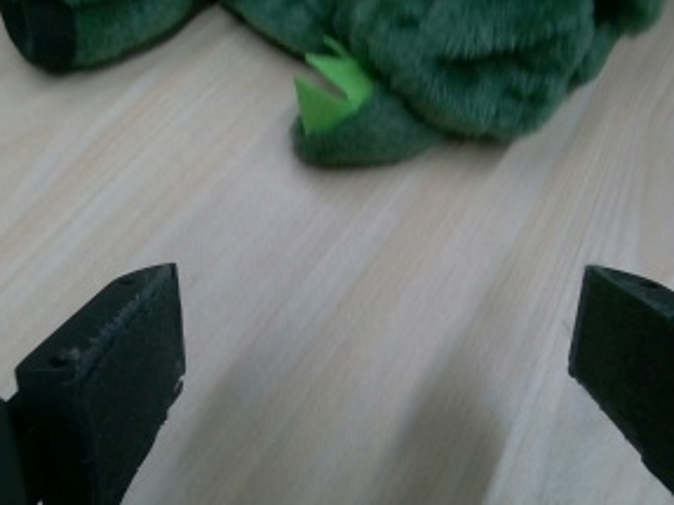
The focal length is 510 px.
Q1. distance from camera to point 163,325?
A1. Approx. 3.2in

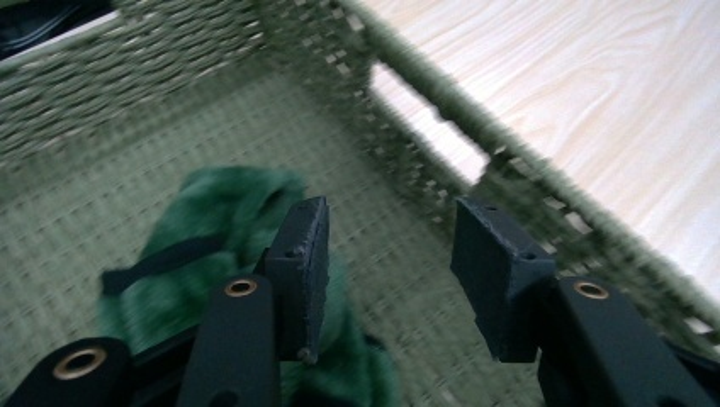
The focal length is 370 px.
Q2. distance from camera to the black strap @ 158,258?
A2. Approx. 5.8in

